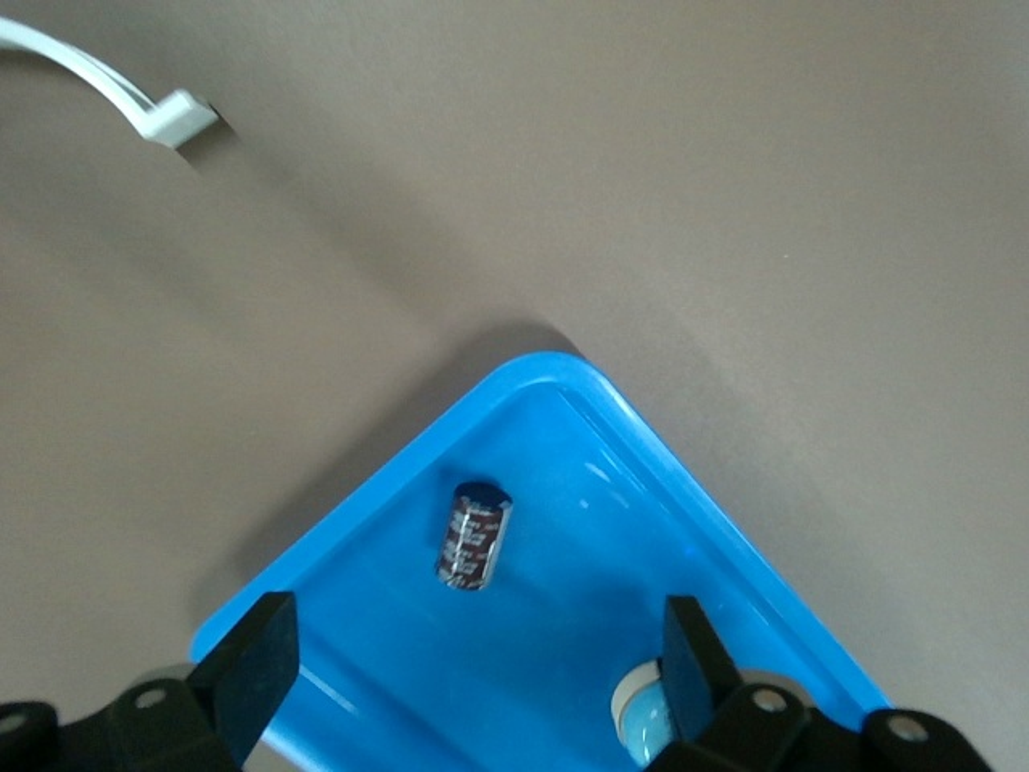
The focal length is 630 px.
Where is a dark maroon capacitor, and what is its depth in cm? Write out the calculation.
Position in the image: (479, 510)
Opposite edges: (457, 587), (487, 485)
Apparent size = sqrt((487 - 457)^2 + (587 - 485)^2) = 106 px
True size ≈ 5.1 cm
Distance from the camera = focal length * true size / apparent size = 630 * 5.1 / 106 = 30.3 cm
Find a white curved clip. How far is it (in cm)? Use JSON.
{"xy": [169, 121], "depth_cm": 24.3}
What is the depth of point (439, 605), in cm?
34.1
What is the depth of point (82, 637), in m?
0.340
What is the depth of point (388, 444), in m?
0.314
